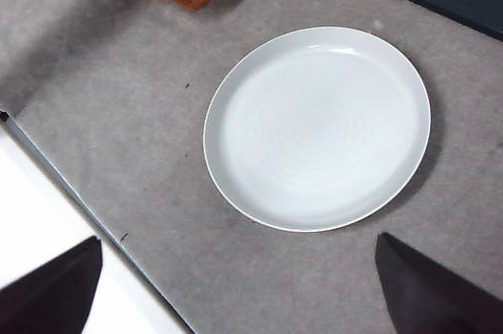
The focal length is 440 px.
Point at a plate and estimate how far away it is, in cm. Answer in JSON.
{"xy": [317, 128], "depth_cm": 37.5}
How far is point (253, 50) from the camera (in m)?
0.435
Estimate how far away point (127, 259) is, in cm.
39.6
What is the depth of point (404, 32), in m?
0.387
